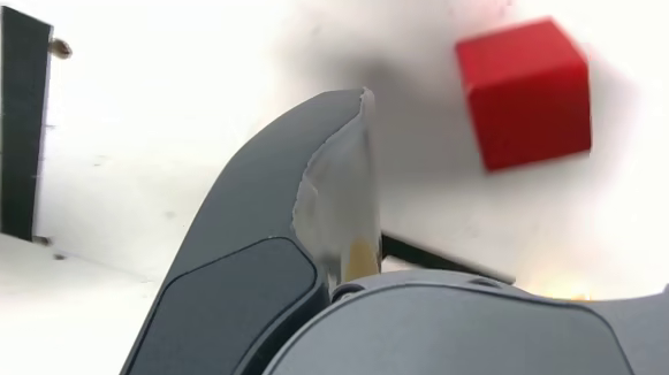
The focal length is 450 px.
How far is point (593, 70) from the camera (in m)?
0.191
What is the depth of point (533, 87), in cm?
14.9
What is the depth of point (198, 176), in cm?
23.1
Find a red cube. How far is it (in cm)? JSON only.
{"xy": [525, 74], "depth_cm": 14.7}
